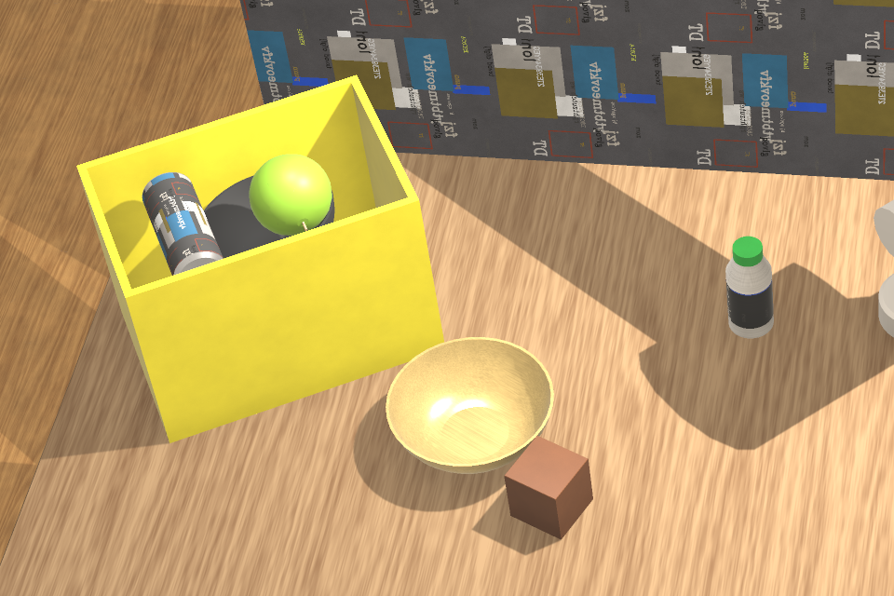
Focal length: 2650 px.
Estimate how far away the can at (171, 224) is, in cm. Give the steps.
Actual span ~ 5.2 cm
Edges: (154, 231), (203, 212)
Span in the image = sqrt((203 - 154)**2 + (231 - 212)**2) = 53 px
Distance = focal length * actual span / span in the image = 2650 * 5.2 / 53 = 260.0 cm
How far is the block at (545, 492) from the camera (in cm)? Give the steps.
Actual span ~ 8.4 cm
Edges: (529, 525), (567, 450)
Span in the image = sqrt((567 - 529)**2 + (525 - 450)**2) = 84 px
Distance = focal length * actual span / span in the image = 2650 * 8.4 / 84 = 265.0 cm
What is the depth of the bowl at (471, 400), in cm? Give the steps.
Actual span ~ 15.5 cm
Edges: (416, 456), (523, 349)
Span in the image = sqrt((523 - 416)**2 + (456 - 349)**2) = 151 px
Distance = focal length * actual span / span in the image = 2650 * 15.5 / 151 = 272.0 cm
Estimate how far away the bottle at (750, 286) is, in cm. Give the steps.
Actual span ~ 4.6 cm
Edges: (726, 288), (772, 286)
Span in the image = sqrt((772 - 726)**2 + (288 - 286)**2) = 46 px
Distance = focal length * actual span / span in the image = 2650 * 4.6 / 46 = 265.0 cm
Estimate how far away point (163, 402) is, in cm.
265.8
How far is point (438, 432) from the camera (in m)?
2.664
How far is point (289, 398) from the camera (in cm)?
271.6
